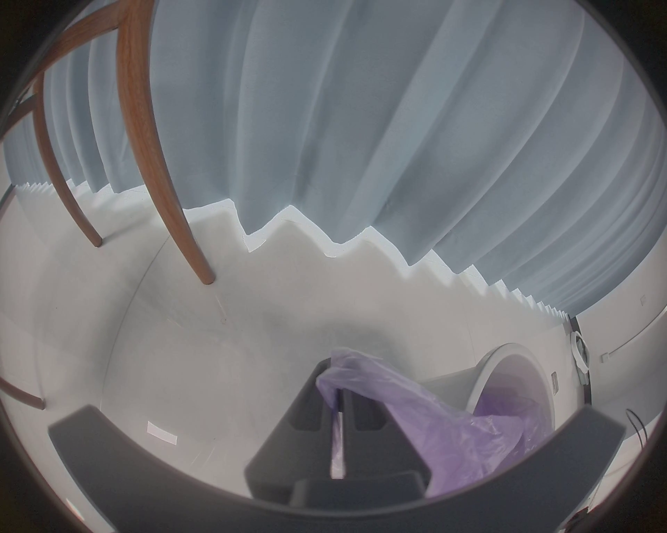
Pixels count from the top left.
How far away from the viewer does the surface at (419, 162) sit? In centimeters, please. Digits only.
31.1
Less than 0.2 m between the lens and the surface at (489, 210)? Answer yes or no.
No.
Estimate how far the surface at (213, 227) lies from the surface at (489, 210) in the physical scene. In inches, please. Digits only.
25.5
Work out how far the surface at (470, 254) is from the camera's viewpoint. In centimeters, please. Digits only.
41.9
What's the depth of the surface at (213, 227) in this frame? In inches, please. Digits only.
14.2
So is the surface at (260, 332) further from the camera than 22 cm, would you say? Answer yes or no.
Yes.
